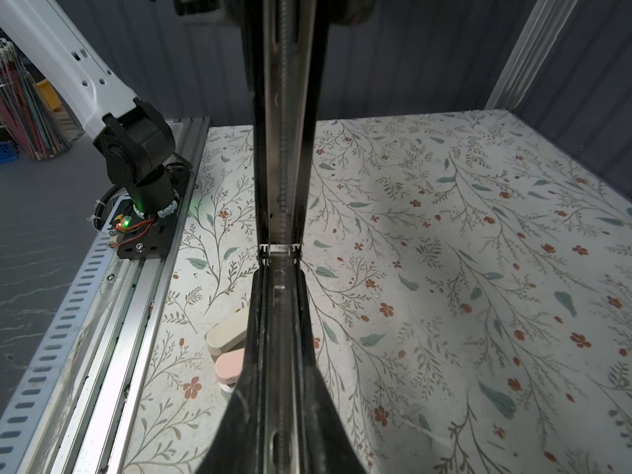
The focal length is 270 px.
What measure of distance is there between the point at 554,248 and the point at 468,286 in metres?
0.151

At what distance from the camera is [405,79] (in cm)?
65.0

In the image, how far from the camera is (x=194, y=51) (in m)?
0.529

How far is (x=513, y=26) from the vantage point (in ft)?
2.034

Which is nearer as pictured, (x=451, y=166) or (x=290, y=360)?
(x=290, y=360)

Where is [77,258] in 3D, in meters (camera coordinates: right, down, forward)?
(-0.341, 0.029, 0.341)

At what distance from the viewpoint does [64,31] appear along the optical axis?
254mm

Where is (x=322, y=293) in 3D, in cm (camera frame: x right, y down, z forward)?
(0.5, 6.6, 33.9)

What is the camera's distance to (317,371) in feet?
0.268

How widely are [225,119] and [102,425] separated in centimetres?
60.1

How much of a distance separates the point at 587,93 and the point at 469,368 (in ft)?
1.935

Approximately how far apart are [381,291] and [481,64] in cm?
61.8

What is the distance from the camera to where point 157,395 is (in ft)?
0.828

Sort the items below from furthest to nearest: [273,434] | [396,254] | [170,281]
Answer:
[396,254]
[170,281]
[273,434]

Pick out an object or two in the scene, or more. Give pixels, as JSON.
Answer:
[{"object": "stapler", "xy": [280, 295]}]

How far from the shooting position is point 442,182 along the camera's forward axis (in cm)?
49.7

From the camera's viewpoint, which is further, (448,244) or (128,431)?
(448,244)

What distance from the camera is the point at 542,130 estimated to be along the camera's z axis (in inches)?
25.98
